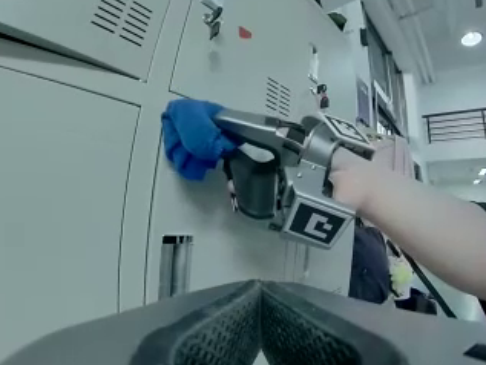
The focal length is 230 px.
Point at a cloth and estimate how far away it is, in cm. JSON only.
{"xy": [192, 135], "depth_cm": 22.6}
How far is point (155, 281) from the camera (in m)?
0.253
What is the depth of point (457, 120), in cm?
427.6
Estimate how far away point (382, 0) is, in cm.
329.9
